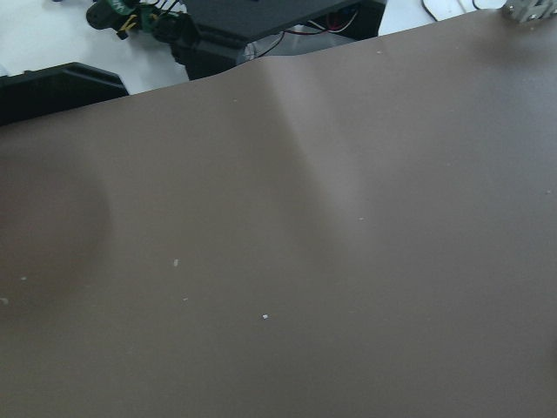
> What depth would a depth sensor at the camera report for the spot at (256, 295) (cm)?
About 38.3 cm.
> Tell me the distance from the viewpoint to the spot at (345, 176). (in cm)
About 42.4 cm.
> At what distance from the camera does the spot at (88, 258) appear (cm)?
About 39.3 cm.
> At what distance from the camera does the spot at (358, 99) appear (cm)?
About 45.5 cm.
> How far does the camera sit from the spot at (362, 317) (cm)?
About 37.7 cm.
